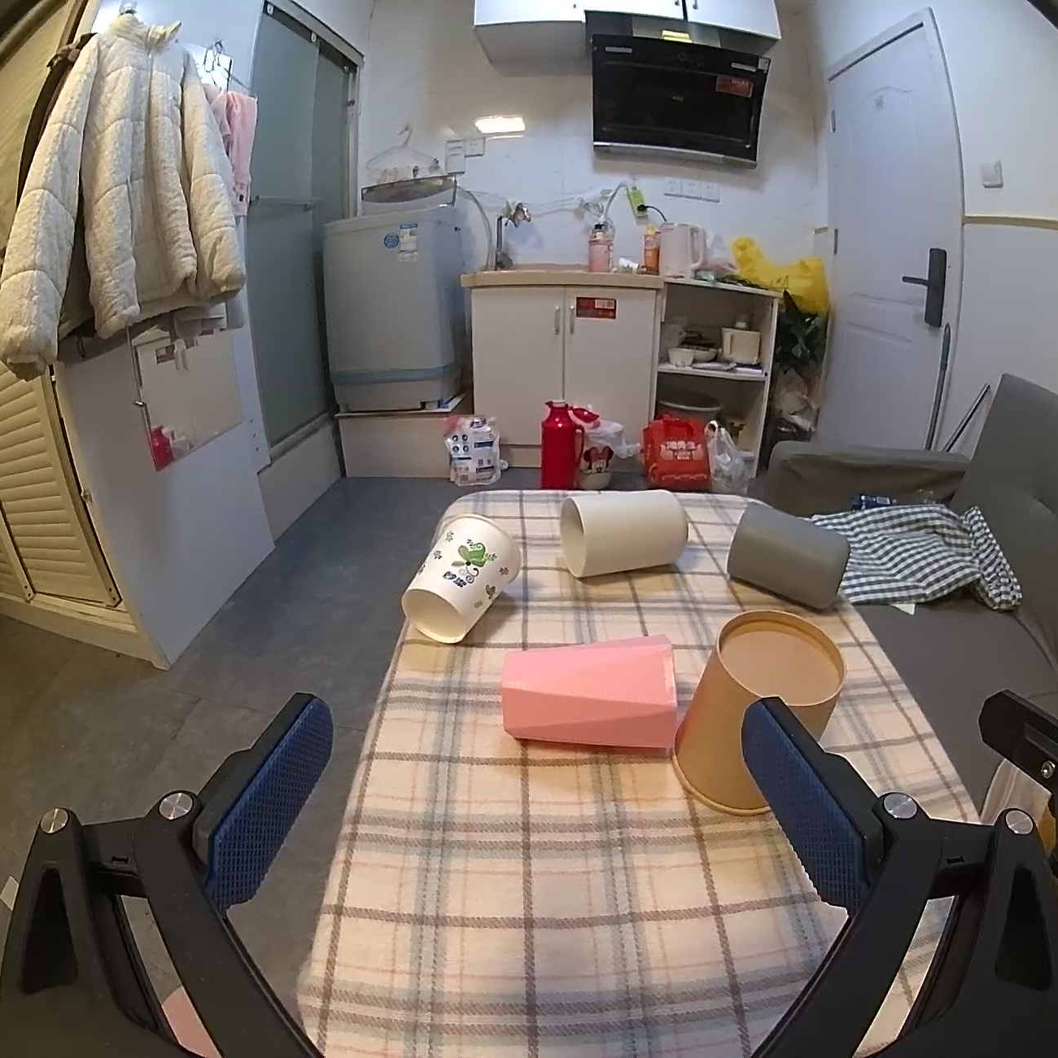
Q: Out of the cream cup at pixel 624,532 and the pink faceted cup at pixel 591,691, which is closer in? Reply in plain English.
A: Between the cream cup at pixel 624,532 and the pink faceted cup at pixel 591,691, the one that comes first in depth is the pink faceted cup.
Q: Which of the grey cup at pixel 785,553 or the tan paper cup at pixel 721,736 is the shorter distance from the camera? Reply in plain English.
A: Looking at the grey cup at pixel 785,553 and the tan paper cup at pixel 721,736, the camera sits closer to the tan paper cup.
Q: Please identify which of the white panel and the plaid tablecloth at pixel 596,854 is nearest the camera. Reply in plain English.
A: From the camera's viewpoint, the closer of the white panel and the plaid tablecloth is the plaid tablecloth.
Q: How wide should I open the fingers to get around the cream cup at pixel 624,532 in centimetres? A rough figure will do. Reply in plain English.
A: The real-world width of the cream cup at pixel 624,532 is close to 7 centimetres.
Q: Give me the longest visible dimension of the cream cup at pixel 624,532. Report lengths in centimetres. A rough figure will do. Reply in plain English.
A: The span of the cream cup at pixel 624,532 along its longest direction is 12 centimetres.
